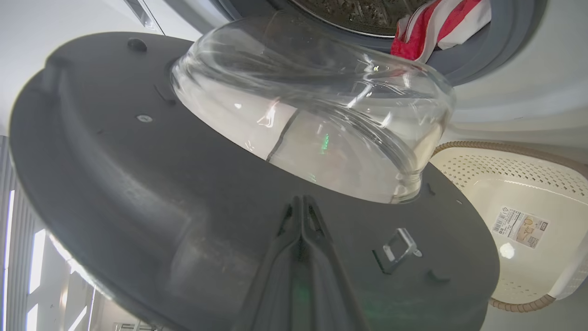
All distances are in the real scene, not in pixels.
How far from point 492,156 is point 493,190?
0.073 metres

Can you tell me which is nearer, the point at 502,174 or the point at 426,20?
the point at 426,20

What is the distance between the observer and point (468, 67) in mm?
228

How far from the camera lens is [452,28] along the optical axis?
0.249m

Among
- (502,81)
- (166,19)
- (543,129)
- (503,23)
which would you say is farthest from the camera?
(166,19)

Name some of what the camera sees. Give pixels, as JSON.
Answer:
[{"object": "washing machine door", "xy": [137, 184]}]

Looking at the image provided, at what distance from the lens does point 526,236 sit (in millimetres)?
373

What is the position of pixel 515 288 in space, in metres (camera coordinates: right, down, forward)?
(0.329, 0.183, 0.317)

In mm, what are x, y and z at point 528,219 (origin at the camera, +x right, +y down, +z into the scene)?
(410, 95, 376)

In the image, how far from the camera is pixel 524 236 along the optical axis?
0.376 m

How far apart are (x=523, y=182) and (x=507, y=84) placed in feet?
0.926

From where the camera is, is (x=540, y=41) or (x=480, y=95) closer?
(x=540, y=41)

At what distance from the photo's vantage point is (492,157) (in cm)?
42.5

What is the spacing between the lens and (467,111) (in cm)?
32.1

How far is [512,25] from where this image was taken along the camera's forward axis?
142 mm

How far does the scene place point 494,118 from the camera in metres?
0.295

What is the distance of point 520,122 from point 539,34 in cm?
17.6

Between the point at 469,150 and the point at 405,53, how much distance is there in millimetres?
273
